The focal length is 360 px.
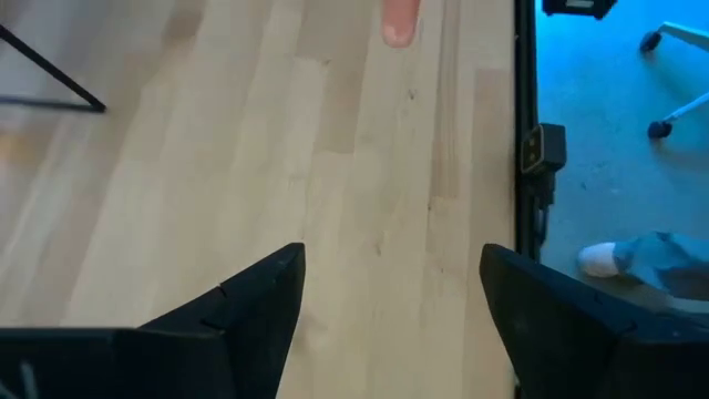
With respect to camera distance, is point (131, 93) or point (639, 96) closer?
point (131, 93)

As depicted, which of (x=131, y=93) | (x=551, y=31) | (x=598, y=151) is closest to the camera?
(x=131, y=93)

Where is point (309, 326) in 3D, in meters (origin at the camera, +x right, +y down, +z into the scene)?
(-0.049, 0.127, 0.370)

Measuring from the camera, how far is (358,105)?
449mm

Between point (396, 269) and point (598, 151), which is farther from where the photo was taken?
point (598, 151)

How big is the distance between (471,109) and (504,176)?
0.10 metres

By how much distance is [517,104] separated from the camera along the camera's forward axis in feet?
1.46

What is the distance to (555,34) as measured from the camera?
4.917ft

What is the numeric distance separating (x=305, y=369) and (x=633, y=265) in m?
1.08

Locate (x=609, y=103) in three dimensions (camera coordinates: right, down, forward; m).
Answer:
(0.990, -0.391, 1.391)

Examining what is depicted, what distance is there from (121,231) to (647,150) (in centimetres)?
164.7

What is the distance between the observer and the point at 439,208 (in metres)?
0.41

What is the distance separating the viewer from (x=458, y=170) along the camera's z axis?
42.0 centimetres

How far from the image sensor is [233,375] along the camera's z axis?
2.56 inches

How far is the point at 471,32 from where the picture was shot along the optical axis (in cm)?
48.2

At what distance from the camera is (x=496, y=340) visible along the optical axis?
0.36 metres

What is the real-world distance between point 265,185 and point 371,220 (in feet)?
0.43
